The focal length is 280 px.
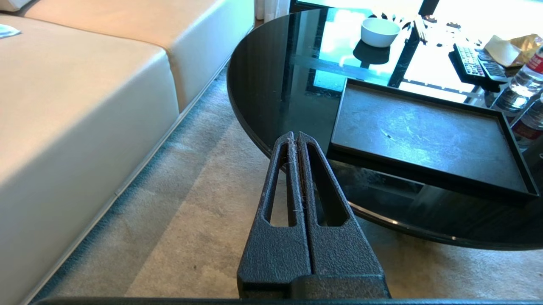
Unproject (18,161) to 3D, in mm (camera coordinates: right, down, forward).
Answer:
(-442, 6, 480)

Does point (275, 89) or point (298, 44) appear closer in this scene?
point (275, 89)

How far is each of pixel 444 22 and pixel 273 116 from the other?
878mm

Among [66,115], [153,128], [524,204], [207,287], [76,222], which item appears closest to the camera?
[524,204]

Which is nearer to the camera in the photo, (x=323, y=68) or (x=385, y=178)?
(x=385, y=178)

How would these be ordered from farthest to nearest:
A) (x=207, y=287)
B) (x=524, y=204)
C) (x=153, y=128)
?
(x=153, y=128) → (x=207, y=287) → (x=524, y=204)

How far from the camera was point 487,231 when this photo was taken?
0.42 m

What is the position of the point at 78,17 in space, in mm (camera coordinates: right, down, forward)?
(-650, -475, 923)

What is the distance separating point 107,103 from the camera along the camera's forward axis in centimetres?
63.9

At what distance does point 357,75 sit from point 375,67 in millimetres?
80

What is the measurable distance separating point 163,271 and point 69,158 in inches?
15.69

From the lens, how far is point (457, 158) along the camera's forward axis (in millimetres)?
523

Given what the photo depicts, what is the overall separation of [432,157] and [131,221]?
2.824 feet

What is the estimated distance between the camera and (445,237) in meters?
0.41

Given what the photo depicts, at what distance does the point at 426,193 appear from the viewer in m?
0.47

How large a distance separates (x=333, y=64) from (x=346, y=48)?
4.48 inches

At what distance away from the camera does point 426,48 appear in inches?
33.91

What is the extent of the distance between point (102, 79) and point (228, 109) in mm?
669

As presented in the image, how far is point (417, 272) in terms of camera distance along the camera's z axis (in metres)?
0.82

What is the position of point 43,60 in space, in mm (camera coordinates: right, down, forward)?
(-590, -252, 709)

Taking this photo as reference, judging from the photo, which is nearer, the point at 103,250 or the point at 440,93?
the point at 440,93

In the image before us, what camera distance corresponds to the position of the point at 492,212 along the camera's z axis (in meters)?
0.45

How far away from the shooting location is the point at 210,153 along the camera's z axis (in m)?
1.11
